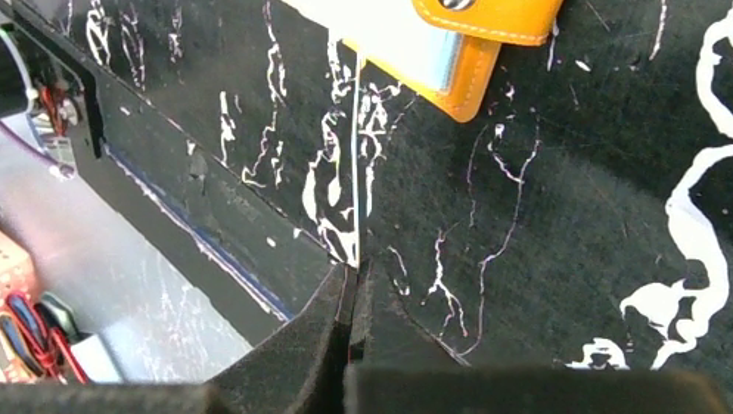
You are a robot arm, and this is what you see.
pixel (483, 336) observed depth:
244 mm
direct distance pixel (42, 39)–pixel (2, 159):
303 mm
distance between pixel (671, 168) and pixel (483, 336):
106 mm
